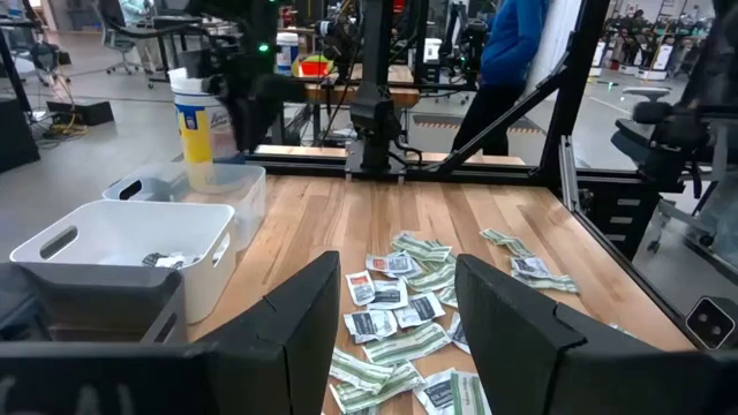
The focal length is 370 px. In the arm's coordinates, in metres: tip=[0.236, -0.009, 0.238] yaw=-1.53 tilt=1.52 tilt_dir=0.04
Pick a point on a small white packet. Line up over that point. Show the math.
Small white packet: at (423, 309)
Where the gripper would land: below the image
Offset right in the image ≈ 0.058 m
Offset up in the image ≈ 0.264 m
Image right, in the arm's axes = (cos(yaw), sin(yaw)) = (cos(-1.53), sin(-1.53)) = (0.041, -0.999)
Image up, in the arm's axes = (-sin(yaw), cos(yaw)) = (0.999, 0.041)
Move = offset right × image right + offset up × image up = 0.058 × (0.041, -0.999) + 0.264 × (0.999, 0.041) = (0.266, -0.047) m
Goal = tip + move = (0.236, -0.009) + (0.266, -0.047) = (0.502, -0.056) m
Length of the move = √(0.266² + (-0.047)²) = 0.270 m
Already lined up (within 0.02 m)? 0.270 ≥ 0.02, so no
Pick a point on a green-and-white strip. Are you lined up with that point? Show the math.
Green-and-white strip: at (406, 346)
Where the gripper would land: below the image
Offset right in the image ≈ 0.035 m
Offset up in the image ≈ 0.210 m
Image right, in the arm's axes = (cos(yaw), sin(yaw)) = (cos(-1.53), sin(-1.53)) = (0.041, -0.999)
Image up, in the arm's axes = (-sin(yaw), cos(yaw)) = (0.999, 0.041)
Move = offset right × image right + offset up × image up = 0.035 × (0.041, -0.999) + 0.210 × (0.999, 0.041) = (0.211, -0.026) m
Goal = tip + move = (0.236, -0.009) + (0.211, -0.026) = (0.447, -0.035) m
Length of the move = √(0.211² + (-0.026)²) = 0.213 m
Lined up (within 0.02 m)? 0.213 ≥ 0.02, so no
